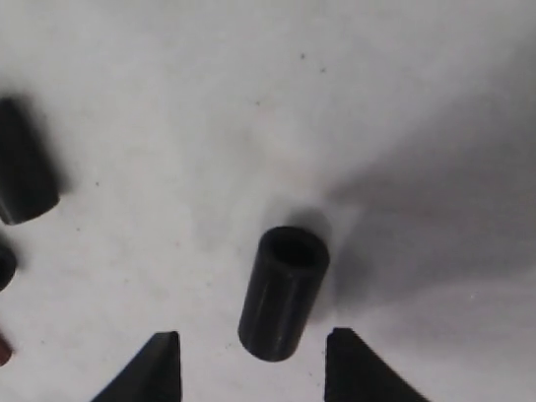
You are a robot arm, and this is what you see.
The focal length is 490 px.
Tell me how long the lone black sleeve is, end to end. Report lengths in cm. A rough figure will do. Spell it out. Four centimetres
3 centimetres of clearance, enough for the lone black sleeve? Yep
